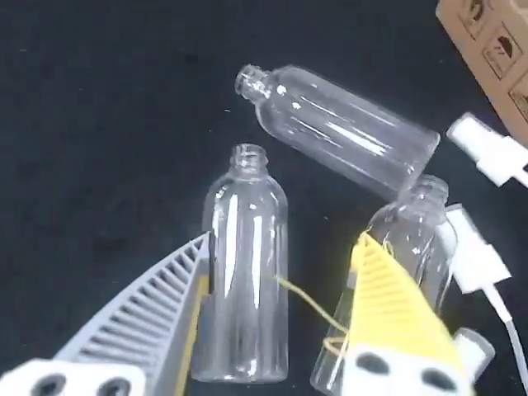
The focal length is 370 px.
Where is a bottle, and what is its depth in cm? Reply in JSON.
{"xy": [364, 142], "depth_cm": 20.0}
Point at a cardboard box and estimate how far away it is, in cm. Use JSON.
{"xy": [487, 29], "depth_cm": 22.6}
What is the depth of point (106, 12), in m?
0.284
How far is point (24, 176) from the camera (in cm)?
24.0
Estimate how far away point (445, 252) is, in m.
0.180
